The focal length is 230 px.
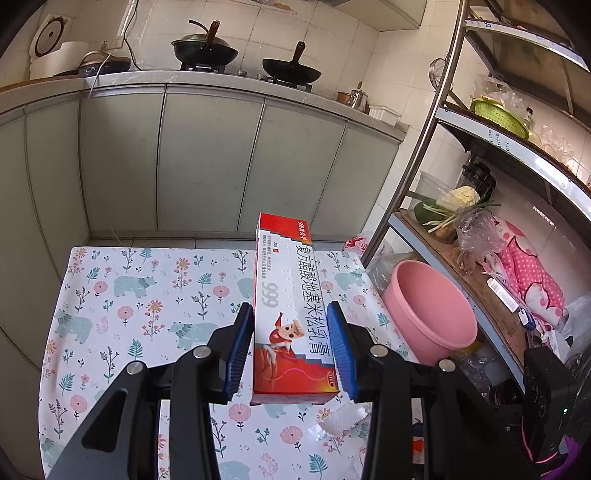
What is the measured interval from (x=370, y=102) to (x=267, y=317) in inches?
64.37

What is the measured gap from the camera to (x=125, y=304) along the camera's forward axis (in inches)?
9.13

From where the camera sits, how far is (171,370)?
67 mm

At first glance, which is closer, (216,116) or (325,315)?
(325,315)

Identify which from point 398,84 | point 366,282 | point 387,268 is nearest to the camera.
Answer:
point 366,282

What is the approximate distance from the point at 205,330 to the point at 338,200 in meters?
1.09

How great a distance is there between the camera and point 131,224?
0.89 metres

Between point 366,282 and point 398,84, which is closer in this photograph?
point 366,282

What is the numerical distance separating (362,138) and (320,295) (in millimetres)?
1113

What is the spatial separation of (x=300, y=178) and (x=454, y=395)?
1.09 metres

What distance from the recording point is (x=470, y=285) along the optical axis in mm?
462

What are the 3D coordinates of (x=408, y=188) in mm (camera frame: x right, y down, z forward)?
(369, -170, 687)

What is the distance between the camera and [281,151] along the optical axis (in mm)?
964

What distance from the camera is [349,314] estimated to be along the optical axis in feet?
1.13

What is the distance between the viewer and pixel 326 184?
1150 mm

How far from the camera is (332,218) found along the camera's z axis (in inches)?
51.40

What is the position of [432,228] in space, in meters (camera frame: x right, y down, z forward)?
(0.416, -0.038, 0.620)

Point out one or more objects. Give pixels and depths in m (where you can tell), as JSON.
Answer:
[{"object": "pink bucket", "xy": [430, 306], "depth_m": 0.477}, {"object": "metal shelf rack", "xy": [494, 137]}]
